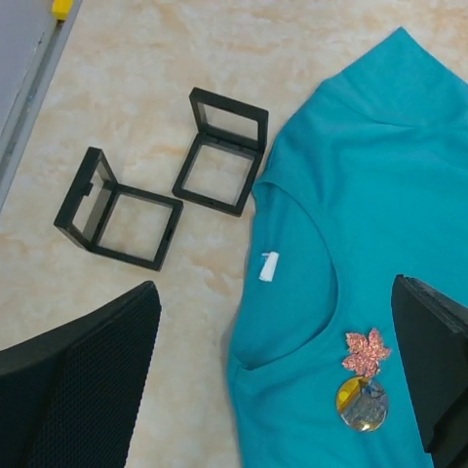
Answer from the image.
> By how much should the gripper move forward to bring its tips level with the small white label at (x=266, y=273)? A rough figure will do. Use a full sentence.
The forward offset of the small white label at (x=266, y=273) from the gripper's fingertips along the tool axis is 0.14 metres.
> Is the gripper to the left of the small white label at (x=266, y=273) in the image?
no
